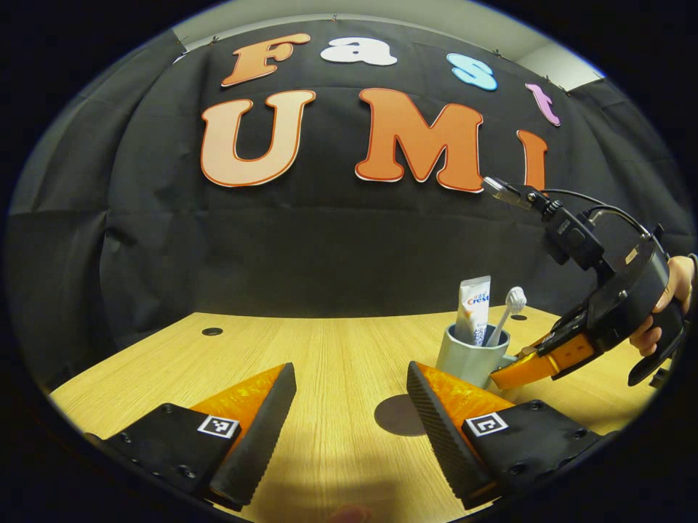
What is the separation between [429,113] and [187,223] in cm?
73.0

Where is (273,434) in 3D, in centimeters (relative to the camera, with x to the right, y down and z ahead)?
(-3.8, 9.6, 7.9)

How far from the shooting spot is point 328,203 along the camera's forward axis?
0.54 meters

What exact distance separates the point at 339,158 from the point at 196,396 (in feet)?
2.03

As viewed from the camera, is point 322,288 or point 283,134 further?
point 322,288

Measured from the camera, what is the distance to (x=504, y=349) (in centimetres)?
23.1

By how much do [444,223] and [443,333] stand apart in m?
0.33

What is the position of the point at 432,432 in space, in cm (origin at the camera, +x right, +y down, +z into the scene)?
(4.0, 9.3, 7.7)

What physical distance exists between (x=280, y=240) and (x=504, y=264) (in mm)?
688

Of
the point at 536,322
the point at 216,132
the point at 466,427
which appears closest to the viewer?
the point at 466,427

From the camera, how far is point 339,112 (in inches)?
18.55

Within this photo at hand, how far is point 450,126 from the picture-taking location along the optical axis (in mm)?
501

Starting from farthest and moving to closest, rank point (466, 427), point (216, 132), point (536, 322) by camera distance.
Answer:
point (536, 322) > point (216, 132) > point (466, 427)

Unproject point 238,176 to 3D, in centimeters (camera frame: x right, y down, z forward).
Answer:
(-26.6, -23.7, 48.6)

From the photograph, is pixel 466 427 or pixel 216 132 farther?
pixel 216 132

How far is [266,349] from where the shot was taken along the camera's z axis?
438mm

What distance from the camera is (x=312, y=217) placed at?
54.4cm

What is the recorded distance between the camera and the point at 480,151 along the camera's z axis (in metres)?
0.53

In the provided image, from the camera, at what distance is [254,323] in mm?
567

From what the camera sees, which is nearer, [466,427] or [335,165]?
[466,427]

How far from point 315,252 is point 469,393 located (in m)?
0.51

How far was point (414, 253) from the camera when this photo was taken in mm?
599

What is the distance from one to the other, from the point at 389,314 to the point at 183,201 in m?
0.68
